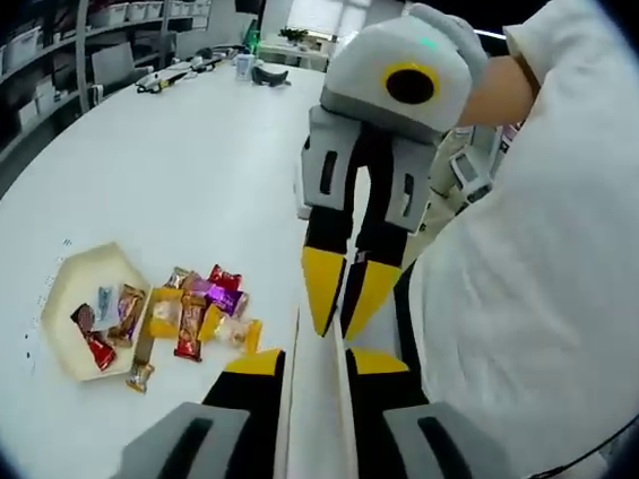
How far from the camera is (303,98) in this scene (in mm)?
874

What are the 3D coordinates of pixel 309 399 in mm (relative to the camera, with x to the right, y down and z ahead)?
(-11, 193, 241)

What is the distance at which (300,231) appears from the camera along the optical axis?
1.330 ft

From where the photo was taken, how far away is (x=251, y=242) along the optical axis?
365 millimetres

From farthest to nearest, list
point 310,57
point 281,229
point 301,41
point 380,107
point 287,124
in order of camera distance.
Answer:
point 301,41, point 310,57, point 287,124, point 281,229, point 380,107

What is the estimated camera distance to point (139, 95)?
2.247 ft

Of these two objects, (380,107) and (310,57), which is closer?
(380,107)

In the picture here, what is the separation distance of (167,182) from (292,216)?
26.6 cm

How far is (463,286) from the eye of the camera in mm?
183

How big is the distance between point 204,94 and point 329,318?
991 mm

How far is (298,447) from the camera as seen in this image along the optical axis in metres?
0.20

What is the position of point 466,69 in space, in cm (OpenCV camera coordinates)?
(7.2, -8.4, 7.7)

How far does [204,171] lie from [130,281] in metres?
0.28

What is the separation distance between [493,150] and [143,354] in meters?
1.67

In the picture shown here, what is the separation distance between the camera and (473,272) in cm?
17.5

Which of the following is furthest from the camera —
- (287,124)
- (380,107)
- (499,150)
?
(499,150)

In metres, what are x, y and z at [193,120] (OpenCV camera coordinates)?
(-0.374, -0.362, 0.581)

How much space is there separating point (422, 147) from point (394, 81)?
55 millimetres

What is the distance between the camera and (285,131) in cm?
62.9

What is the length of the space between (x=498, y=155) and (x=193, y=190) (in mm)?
1531

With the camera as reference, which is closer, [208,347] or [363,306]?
[363,306]

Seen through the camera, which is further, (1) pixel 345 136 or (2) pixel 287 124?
(2) pixel 287 124

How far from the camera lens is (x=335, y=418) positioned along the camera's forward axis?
0.23 m
